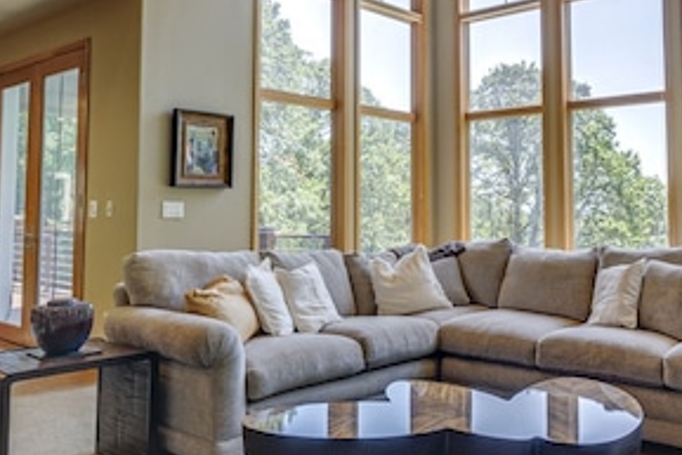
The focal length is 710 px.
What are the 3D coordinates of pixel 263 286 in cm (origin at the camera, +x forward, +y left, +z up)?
(377, 38, -29)

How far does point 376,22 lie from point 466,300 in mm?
3061

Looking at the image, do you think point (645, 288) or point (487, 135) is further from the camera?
point (487, 135)

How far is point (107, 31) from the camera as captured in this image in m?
5.11

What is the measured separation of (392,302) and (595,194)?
2.58 meters

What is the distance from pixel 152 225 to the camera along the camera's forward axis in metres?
4.92

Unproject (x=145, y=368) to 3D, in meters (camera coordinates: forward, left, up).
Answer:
(3.32, 0.84, -0.61)

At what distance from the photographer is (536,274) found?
440 centimetres

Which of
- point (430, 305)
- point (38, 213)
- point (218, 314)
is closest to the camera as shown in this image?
point (218, 314)

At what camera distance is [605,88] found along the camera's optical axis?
590 cm

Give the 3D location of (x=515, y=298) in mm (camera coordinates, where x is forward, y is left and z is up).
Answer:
(4463, -1119, -438)

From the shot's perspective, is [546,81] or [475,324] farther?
[546,81]

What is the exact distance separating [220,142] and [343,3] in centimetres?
186

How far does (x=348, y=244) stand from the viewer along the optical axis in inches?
244

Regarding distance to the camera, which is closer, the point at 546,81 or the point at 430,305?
the point at 430,305

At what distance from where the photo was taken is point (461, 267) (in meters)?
4.86

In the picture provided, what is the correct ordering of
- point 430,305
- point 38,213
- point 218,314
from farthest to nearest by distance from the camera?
point 38,213 > point 430,305 > point 218,314

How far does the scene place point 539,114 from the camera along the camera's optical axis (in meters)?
6.32

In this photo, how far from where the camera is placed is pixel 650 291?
12.3 ft

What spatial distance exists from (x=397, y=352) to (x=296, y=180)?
2431 millimetres

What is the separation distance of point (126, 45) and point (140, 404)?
2.66m

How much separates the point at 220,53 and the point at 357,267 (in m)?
1.95

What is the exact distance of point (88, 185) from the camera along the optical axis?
5.30 metres
